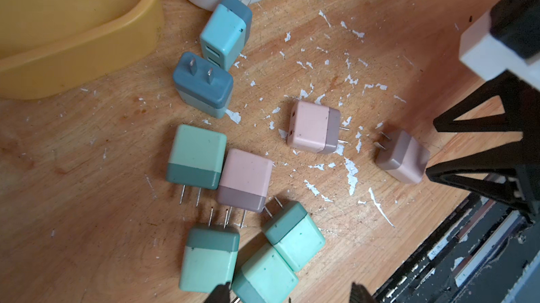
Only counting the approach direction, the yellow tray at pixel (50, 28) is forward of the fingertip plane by 15.1 centimeters.
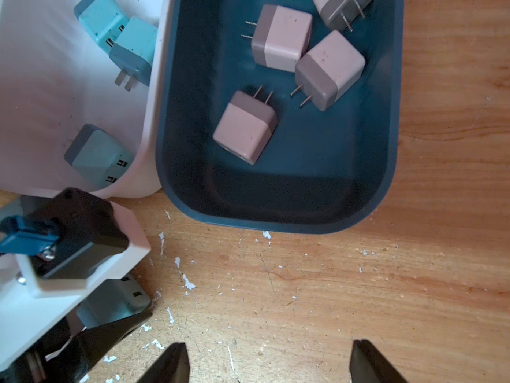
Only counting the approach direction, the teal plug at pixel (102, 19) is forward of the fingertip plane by 23.0 centimeters.
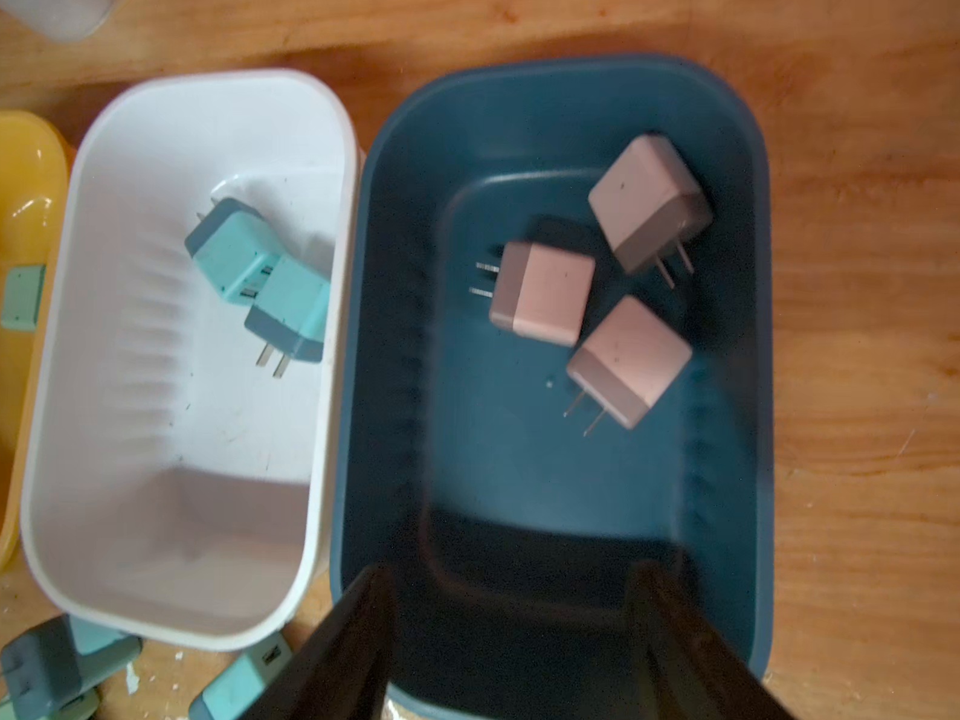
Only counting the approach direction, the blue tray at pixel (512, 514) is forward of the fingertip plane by 9.6 centimeters.
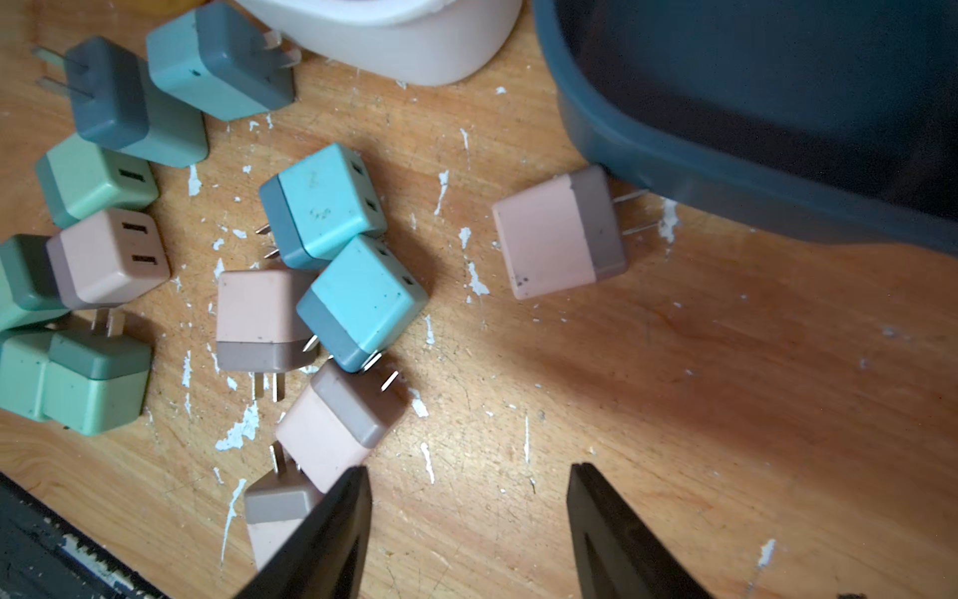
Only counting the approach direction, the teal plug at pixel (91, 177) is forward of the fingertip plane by 12.0 centimeters.
